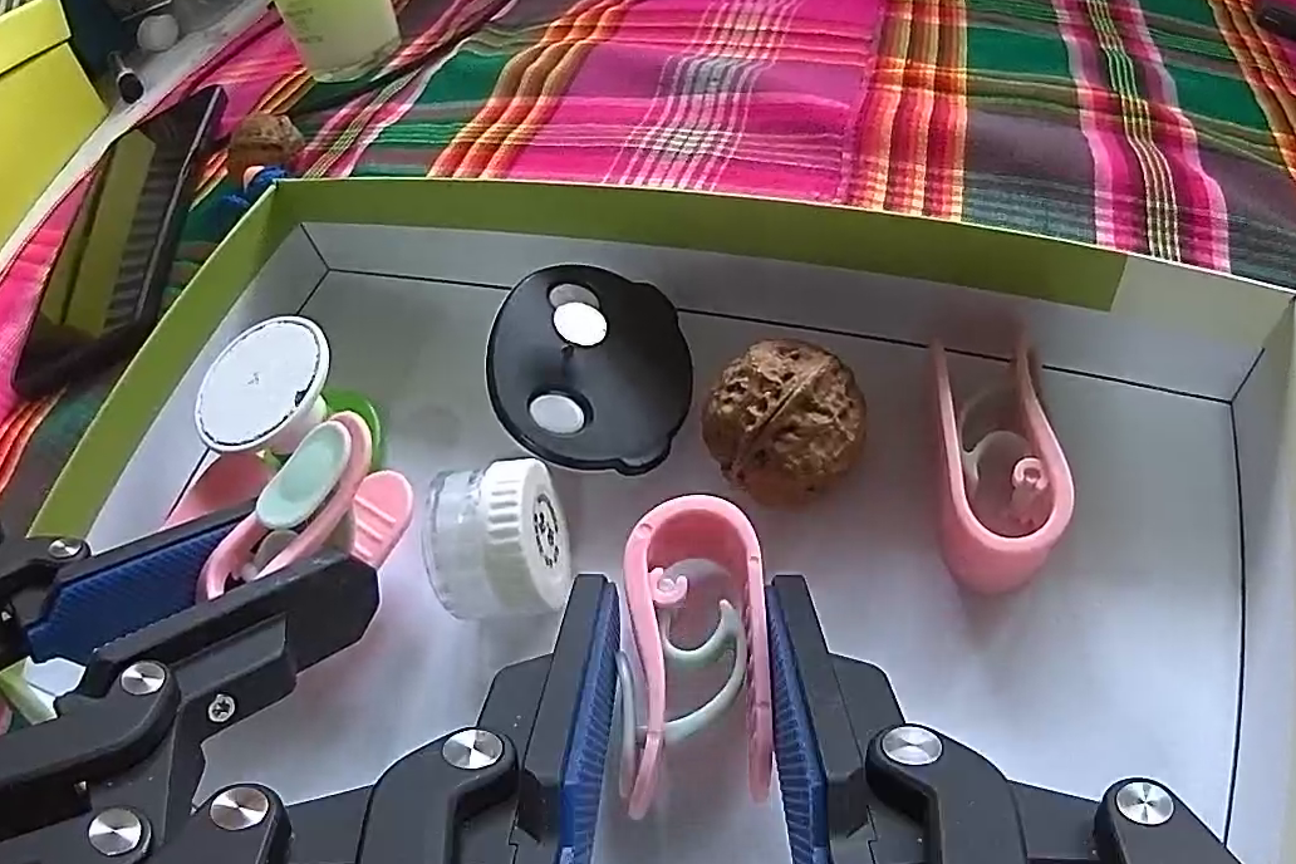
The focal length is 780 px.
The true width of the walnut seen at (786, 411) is 0.029 m.
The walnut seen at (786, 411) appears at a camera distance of 0.126 m.
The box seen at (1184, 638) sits 0.112 m from the camera.
